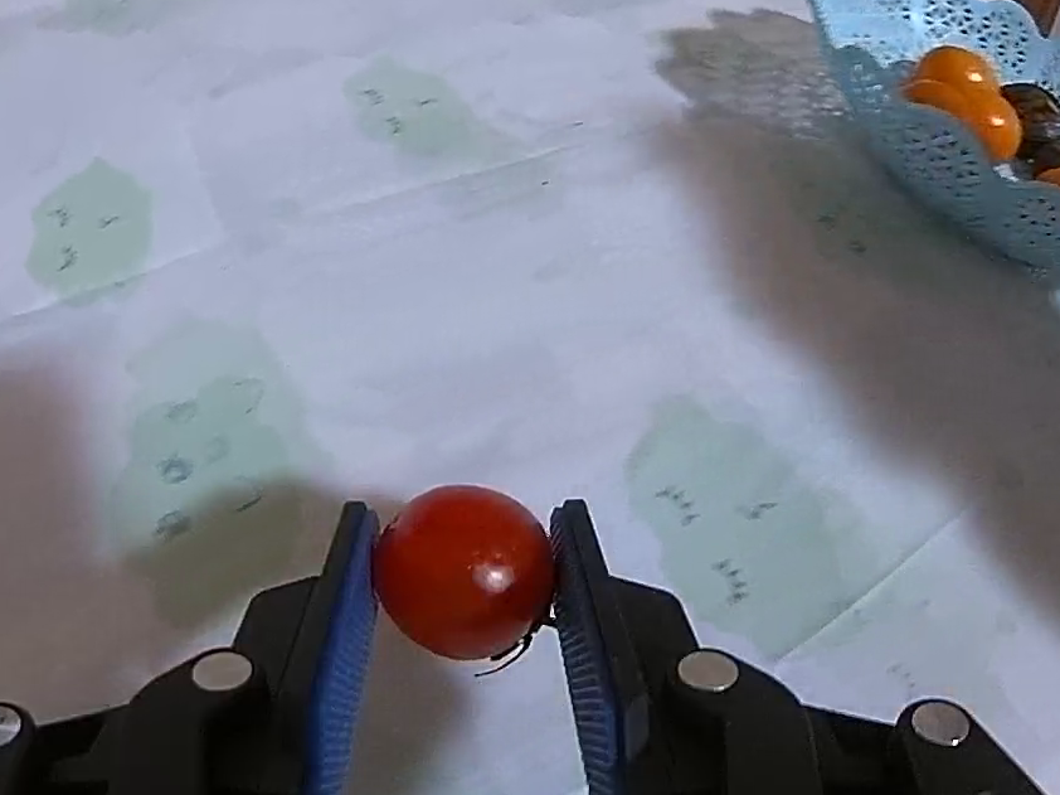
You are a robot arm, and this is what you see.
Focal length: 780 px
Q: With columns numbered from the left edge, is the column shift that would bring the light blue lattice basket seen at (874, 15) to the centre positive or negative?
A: negative
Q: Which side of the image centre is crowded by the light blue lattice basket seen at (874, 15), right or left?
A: right
